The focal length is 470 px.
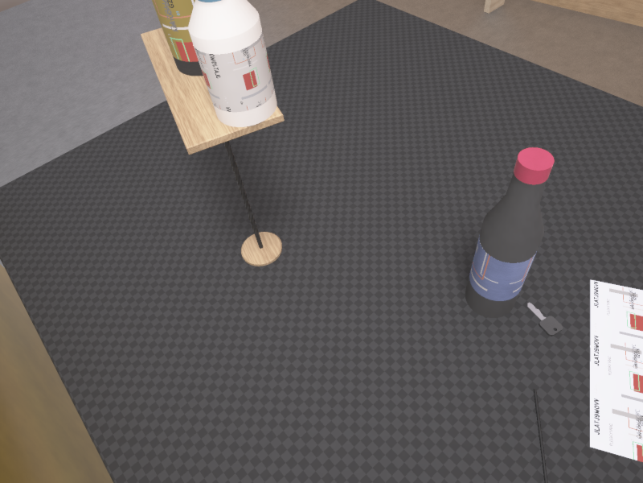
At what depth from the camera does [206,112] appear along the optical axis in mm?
409

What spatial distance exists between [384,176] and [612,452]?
1.510ft

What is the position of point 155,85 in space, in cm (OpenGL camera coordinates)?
(-94.6, 88.7, -267.9)

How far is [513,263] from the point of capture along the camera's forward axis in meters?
0.49

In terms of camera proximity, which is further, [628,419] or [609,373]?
[609,373]

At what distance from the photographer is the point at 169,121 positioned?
0.90 meters

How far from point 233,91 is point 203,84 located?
0.293 feet

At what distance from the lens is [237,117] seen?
383 millimetres

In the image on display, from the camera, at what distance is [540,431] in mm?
488

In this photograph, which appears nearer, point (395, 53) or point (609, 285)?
point (609, 285)

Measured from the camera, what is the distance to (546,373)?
52.8 centimetres

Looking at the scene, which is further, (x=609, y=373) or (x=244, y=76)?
(x=609, y=373)

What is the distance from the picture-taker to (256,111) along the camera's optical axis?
383mm

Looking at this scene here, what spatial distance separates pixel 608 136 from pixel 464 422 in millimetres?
535

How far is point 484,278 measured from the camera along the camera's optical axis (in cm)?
52.7

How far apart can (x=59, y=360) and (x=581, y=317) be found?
2.140 ft

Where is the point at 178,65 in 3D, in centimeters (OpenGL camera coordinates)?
(-13.7, 16.8, -44.9)

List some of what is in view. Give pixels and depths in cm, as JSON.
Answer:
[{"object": "key", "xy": [546, 322], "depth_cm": 56.2}, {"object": "bottle", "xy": [509, 238], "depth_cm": 46.5}]
